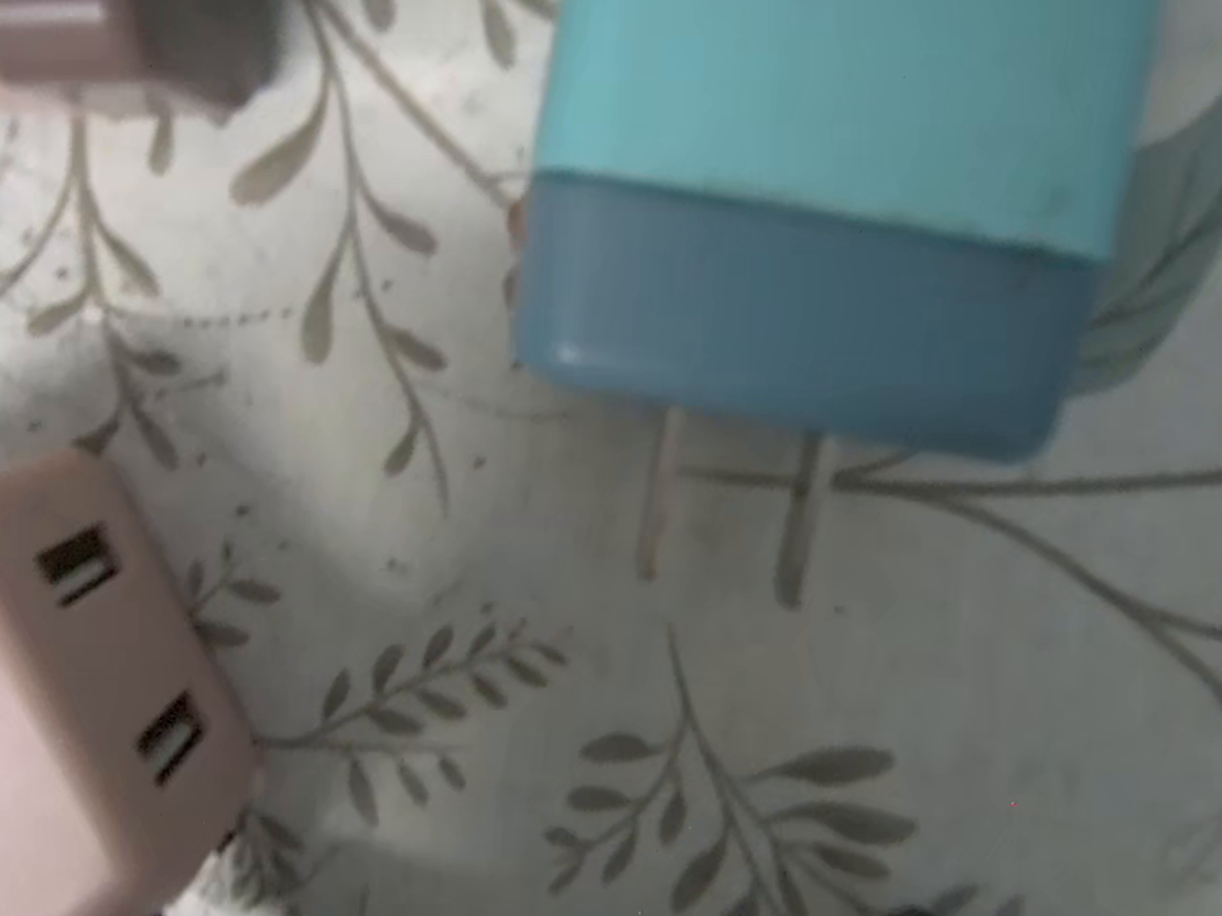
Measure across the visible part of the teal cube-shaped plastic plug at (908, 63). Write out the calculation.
Real span ≈ 4.0 cm
Edge pixels: (561, 2), (1146, 105)
Span in the image = √((1146 − 561)² + (105 − 2)²) = 594 px
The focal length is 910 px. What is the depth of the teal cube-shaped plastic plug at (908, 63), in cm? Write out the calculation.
Distance = focal length × real span ÷ span in the image = 910 × 4.0 ÷ 594 = 6.1 cm
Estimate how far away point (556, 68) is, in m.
0.065
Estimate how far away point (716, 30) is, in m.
0.062
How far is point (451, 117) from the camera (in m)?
0.090
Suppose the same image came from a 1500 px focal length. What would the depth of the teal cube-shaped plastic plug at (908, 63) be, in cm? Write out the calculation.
Distance = focal length × real span ÷ span in the image = 1500 × 4.0 ÷ 594 = 10.1 cm
